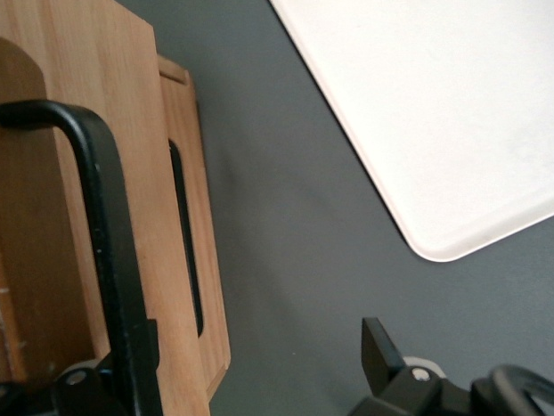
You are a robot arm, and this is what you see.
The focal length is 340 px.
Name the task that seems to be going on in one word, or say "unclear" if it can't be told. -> Unclear
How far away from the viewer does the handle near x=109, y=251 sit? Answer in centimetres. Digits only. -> 10.7
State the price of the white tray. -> Can't tell from the photo.
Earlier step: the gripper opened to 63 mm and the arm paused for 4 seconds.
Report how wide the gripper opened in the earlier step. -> 63 mm
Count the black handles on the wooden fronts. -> There are two black handles.
